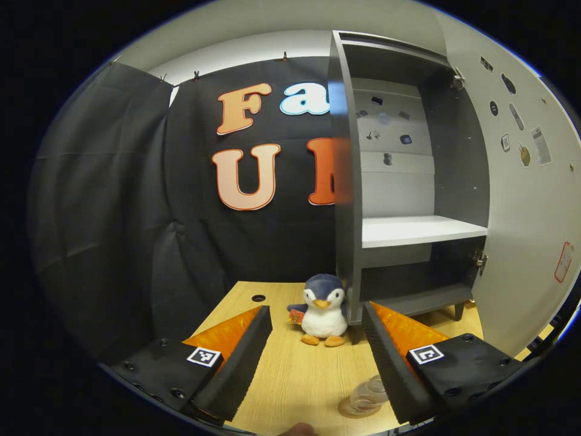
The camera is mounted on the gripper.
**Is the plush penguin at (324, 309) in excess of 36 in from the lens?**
No

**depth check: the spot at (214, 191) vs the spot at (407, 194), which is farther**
spot at (214, 191)

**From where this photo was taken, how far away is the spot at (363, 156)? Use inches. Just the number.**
22.7

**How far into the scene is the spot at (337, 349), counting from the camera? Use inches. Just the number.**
15.9

